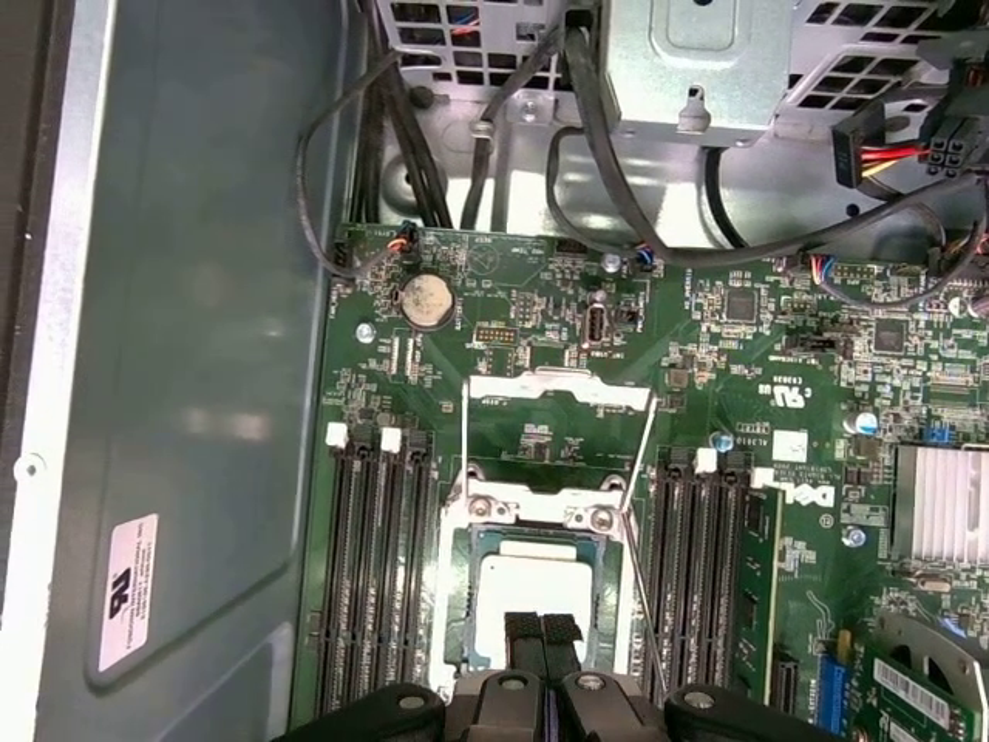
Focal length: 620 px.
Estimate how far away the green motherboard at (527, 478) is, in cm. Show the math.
Real size ≈ 22.6 cm
Edge pixels: (313, 475), (897, 485)
Apparent size = √((897 - 313)² + (485 - 475)²) = 584 px
Distance = focal length · real size / apparent size = 620 · 22.6 / 584 = 24.0 cm
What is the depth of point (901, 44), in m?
0.203
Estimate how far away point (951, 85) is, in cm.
16.4
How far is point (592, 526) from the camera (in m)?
0.230
